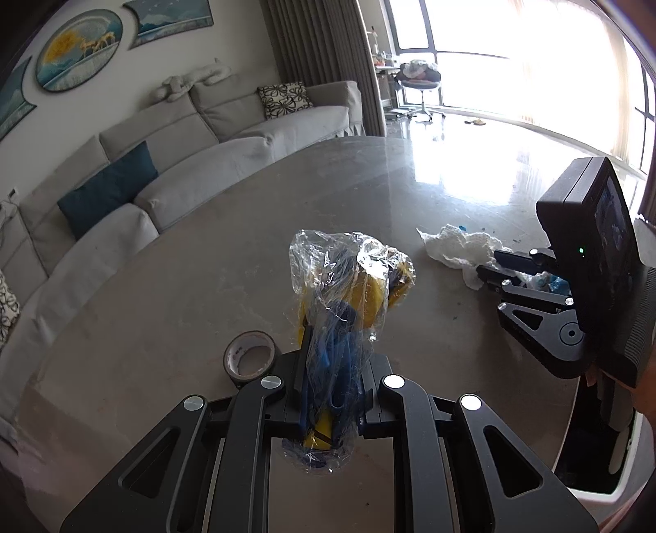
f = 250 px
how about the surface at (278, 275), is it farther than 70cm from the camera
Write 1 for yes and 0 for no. 0
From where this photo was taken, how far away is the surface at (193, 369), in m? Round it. 0.21m
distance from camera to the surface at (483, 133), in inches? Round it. 74in
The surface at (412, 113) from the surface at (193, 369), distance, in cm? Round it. 339cm
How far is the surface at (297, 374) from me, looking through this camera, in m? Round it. 0.08m
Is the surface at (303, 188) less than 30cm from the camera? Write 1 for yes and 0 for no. 0
